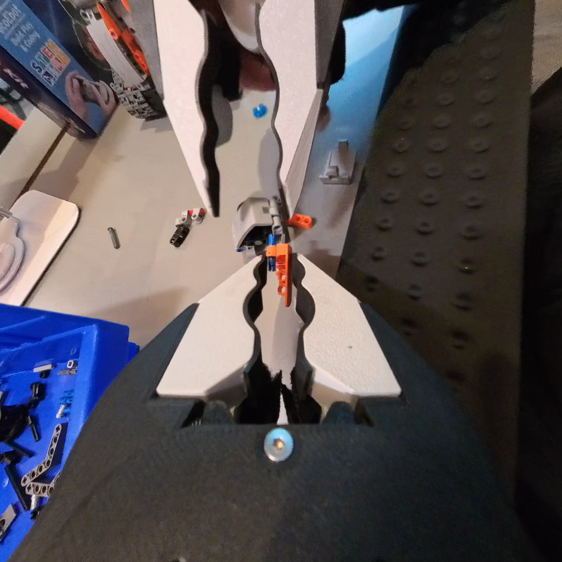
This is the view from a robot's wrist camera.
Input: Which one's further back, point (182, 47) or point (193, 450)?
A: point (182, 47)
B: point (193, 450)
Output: A
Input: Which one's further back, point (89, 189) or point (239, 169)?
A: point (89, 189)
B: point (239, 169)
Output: A
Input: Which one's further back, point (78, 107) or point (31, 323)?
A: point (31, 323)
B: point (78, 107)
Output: B
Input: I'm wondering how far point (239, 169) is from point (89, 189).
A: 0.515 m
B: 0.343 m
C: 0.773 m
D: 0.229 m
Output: D
